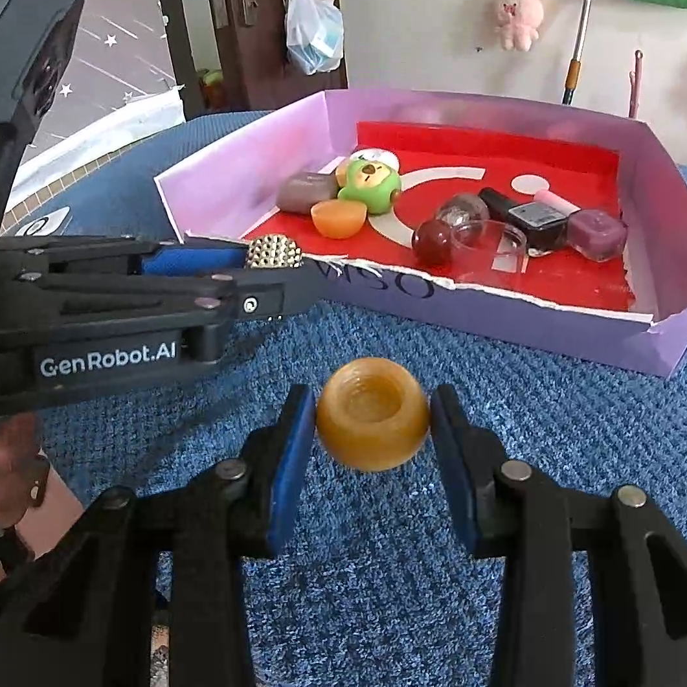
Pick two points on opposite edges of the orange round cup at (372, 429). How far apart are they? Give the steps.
Actual size ≈ 3.6 cm
Opposite edges: (372, 357), (372, 472)
Size in pixels = 472 - 357 = 115 px
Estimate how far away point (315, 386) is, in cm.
17.8
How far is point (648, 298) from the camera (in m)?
0.19
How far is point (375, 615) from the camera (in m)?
0.10
